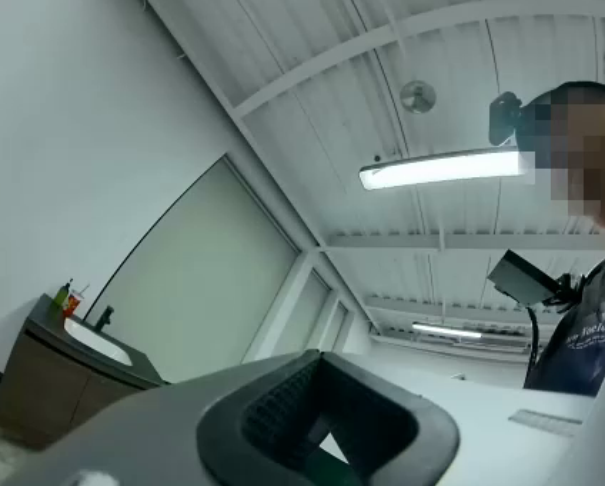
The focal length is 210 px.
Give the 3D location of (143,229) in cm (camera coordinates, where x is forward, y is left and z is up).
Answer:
(127.7, 106.3, 9.5)

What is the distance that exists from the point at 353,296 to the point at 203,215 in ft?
9.065

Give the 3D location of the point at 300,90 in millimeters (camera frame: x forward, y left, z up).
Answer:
(1438, 27, 1142)

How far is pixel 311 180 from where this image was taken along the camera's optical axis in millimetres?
2127

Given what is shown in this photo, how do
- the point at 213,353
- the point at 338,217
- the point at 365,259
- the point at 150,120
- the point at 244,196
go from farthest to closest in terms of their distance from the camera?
the point at 365,259
the point at 338,217
the point at 244,196
the point at 213,353
the point at 150,120

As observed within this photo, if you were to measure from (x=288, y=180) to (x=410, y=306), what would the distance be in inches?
105.90

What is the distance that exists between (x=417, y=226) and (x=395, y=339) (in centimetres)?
297.7

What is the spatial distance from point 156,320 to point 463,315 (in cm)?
370.6

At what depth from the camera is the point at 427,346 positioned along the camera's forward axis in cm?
346.4

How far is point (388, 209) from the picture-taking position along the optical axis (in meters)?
1.986

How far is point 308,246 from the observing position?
2.640 meters

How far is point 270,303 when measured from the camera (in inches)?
92.47

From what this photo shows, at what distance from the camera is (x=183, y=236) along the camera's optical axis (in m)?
1.619

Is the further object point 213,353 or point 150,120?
point 213,353

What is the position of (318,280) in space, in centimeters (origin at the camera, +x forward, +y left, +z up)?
(310.8, -23.6, -55.3)

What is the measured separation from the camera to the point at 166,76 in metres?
1.279

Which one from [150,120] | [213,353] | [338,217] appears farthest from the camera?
[338,217]

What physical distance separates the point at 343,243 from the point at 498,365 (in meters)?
3.590

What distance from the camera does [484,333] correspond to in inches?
108.73

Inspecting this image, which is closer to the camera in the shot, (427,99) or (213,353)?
(427,99)

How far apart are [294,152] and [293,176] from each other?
0.281m

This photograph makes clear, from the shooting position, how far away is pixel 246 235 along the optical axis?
6.933 ft

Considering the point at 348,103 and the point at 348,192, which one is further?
the point at 348,192
